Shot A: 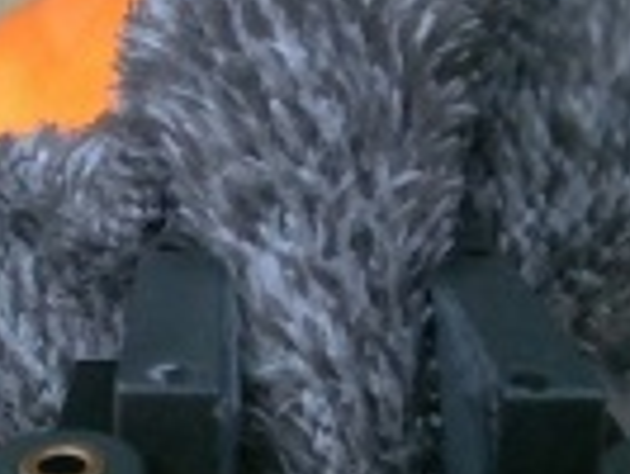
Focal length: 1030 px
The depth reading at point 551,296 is 9.5cm.
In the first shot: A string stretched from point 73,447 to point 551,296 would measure 4.6cm.
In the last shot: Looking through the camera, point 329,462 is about 8.2cm away.
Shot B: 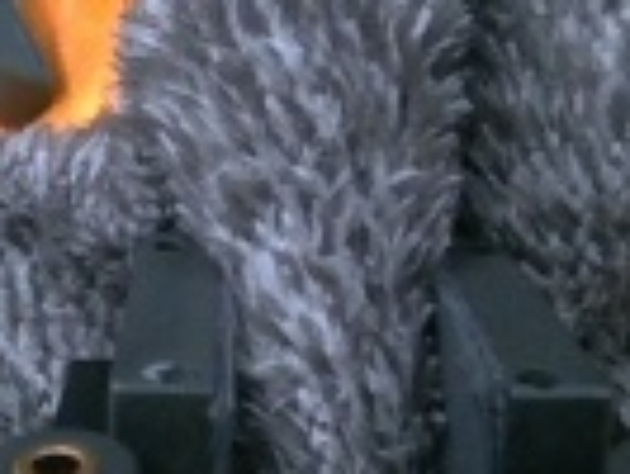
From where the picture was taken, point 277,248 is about 8.3cm away.
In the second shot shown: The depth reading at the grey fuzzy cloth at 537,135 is 9.1cm.
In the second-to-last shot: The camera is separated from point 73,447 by 6.9cm.
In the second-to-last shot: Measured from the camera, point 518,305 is 8.4cm away.
